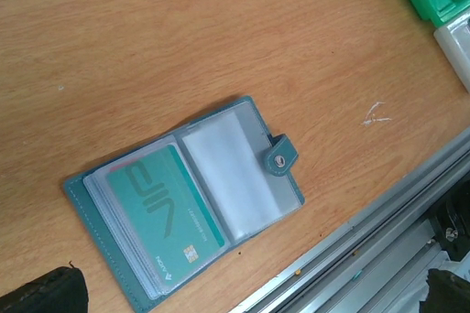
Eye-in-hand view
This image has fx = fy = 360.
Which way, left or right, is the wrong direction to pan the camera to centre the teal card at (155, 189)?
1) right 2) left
1) right

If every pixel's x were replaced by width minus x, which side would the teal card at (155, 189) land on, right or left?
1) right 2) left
1) right

